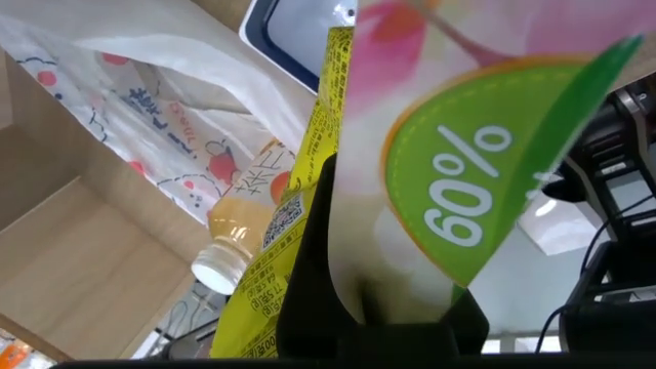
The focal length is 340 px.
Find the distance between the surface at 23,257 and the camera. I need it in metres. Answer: It's about 0.561 metres away.
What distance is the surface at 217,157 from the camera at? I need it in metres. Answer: Approximately 0.394 metres.
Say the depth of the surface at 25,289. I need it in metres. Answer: 0.553 metres or so.
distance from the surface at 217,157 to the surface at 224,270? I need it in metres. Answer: The distance is about 0.184 metres.
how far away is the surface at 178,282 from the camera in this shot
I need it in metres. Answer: Roughly 0.707 metres from the viewpoint.
